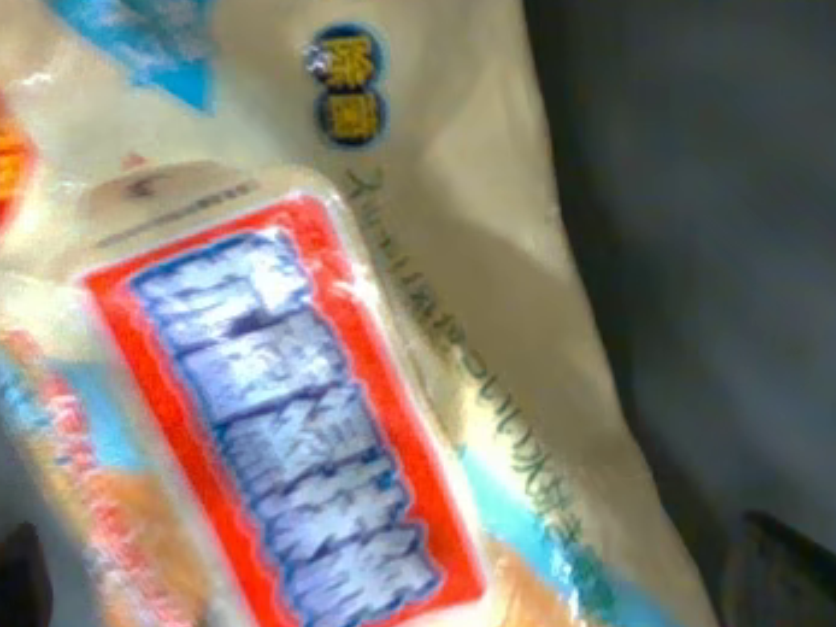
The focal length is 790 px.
* **the snack bag @ 193,75 left/right of gripper:** Left.
* **the snack bag @ 193,75 depth along approach from the jaw tips:** 43 millimeters.
* **the snack bag @ 193,75 vert. offset from the gripper's centerline, wrist cam:** Up: 50 millimeters.
